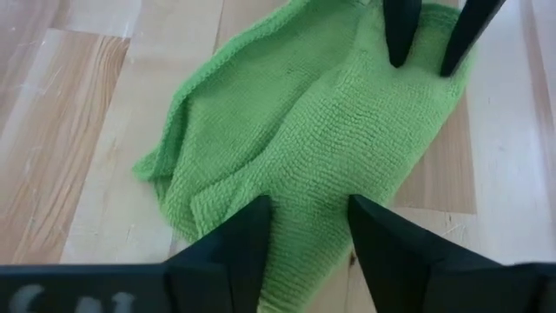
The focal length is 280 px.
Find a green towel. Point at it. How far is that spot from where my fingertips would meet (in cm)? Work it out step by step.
Where the fingertips would meet: at (306, 208), depth ≈ 11.0 cm
Green towel: at (304, 124), depth ≈ 12.4 cm
Forward = object depth - fingertip depth = 12.4 - 11.0 = 1.4 cm
Right of the fingertips ≈ 0.0 cm
Down from the fingertips ≈ -3.4 cm
Distance = sqrt(forward^2 + right^2 + down^2) = sqrt(1.4^2 + 0.0^2 + (-3.4)^2) = 3.7 cm
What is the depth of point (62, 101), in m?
0.127
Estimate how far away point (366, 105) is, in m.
0.127
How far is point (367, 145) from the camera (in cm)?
12.1
